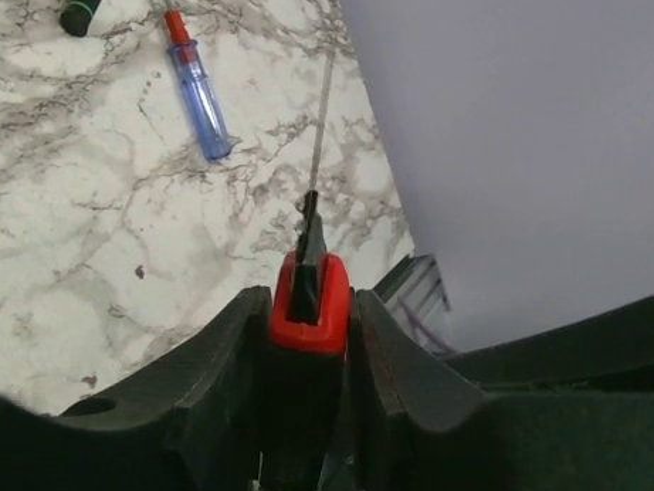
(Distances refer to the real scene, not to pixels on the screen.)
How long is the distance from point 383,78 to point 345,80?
0.082 meters

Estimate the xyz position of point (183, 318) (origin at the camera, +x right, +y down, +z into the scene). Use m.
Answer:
(-0.105, 0.053, 0.411)

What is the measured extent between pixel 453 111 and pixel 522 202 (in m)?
0.150

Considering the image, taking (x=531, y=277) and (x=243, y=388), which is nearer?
(x=243, y=388)

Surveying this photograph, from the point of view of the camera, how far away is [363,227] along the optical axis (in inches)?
26.31

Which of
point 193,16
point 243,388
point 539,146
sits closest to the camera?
point 243,388

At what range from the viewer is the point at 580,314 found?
2.420ft

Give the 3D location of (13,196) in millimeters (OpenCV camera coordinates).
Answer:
(-180, -28, 318)

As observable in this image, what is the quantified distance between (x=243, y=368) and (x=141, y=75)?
366 millimetres

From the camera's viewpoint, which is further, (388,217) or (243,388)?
(388,217)

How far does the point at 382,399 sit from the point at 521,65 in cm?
68.1

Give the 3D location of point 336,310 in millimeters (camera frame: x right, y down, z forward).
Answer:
(2, 14, 119)

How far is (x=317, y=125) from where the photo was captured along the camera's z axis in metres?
0.617

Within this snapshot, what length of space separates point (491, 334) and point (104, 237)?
59.8cm

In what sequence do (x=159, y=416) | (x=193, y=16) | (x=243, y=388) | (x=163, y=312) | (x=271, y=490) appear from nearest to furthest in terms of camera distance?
(x=159, y=416)
(x=243, y=388)
(x=271, y=490)
(x=163, y=312)
(x=193, y=16)

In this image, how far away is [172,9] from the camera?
1.453 feet

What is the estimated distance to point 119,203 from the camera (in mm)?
380

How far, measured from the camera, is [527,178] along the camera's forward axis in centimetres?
71.3

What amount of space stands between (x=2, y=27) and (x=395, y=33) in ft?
1.678

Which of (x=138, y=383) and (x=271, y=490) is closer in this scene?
(x=138, y=383)

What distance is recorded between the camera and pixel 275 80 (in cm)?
56.3

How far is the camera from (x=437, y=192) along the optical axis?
2.534ft

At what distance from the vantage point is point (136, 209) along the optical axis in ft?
1.281
